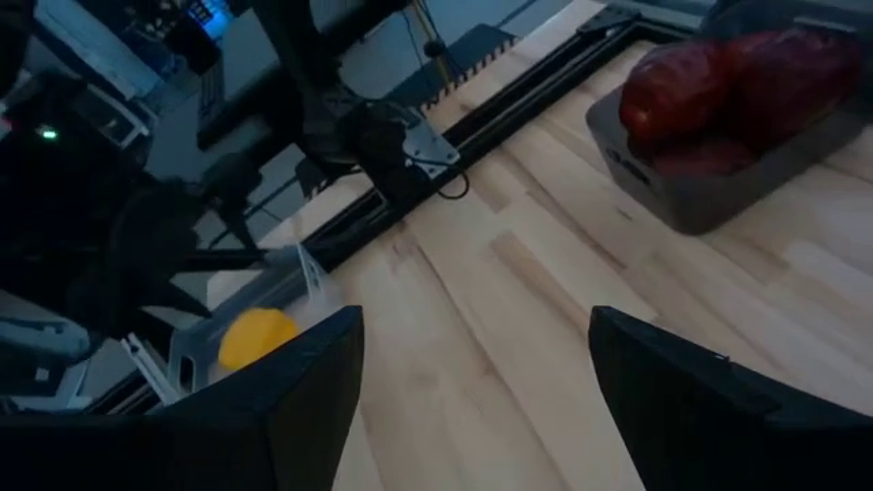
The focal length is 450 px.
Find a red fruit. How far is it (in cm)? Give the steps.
Location: (674, 93)
Edges: (662, 48), (685, 134)
Size in the image = √((685 - 662)² + (134 - 48)²) = 89 px
Actual size ≈ 6.9 cm
Depth = focal length × actual size / size in the image = 450 × 6.9 / 89 = 34.9 cm
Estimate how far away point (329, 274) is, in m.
0.59
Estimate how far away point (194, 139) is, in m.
0.98
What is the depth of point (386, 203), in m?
0.59
